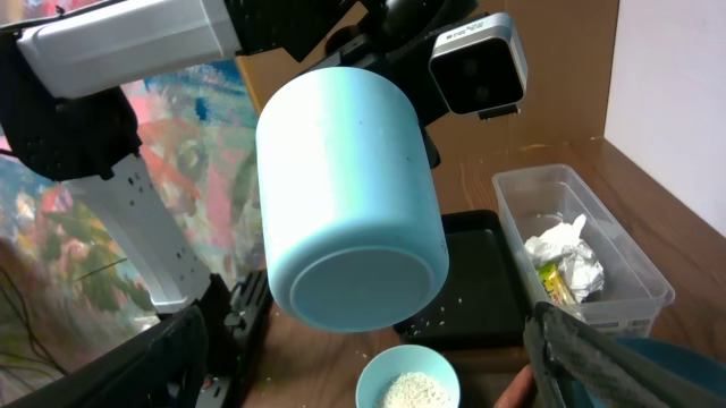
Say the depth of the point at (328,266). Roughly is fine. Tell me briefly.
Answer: Maybe 0.10 meters.
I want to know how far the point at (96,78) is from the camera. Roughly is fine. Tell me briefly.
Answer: I'd say 0.29 meters.
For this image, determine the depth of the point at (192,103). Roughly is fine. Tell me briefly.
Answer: About 0.93 meters.
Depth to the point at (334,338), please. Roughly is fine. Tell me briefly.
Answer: Roughly 0.57 meters from the viewpoint.
